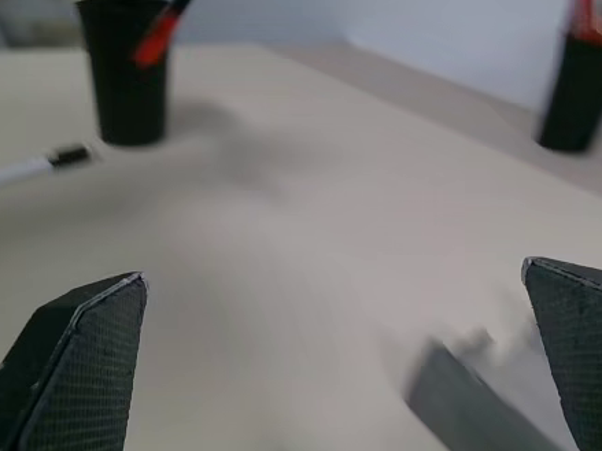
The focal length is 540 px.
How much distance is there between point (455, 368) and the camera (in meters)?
0.22

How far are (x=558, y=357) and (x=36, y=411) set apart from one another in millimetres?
79

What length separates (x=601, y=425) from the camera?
0.08 m

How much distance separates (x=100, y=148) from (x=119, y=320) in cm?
41.1

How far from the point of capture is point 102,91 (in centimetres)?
42.3

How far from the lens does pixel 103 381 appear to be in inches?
2.99

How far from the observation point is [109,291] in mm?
85

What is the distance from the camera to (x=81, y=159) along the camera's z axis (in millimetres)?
437

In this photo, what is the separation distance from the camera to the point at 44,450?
5.8 cm

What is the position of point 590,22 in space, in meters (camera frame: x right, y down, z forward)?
(0.282, -0.198, 0.545)

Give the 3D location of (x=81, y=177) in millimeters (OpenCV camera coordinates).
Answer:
(-168, -37, 411)

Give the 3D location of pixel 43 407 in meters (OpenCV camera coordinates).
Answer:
(-0.029, 0.021, 0.059)

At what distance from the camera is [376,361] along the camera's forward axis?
0.27 m

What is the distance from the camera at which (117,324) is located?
0.09 meters
